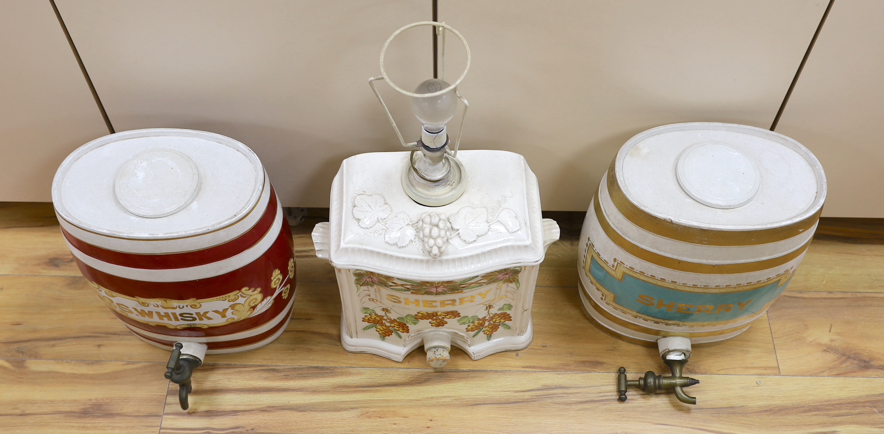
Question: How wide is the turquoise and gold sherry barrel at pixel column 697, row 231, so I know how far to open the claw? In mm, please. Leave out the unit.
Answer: 235

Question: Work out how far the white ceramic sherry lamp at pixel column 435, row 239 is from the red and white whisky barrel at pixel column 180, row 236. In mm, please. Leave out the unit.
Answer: 258

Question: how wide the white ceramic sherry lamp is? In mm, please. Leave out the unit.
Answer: 257

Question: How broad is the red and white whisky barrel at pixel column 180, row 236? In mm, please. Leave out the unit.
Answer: 291

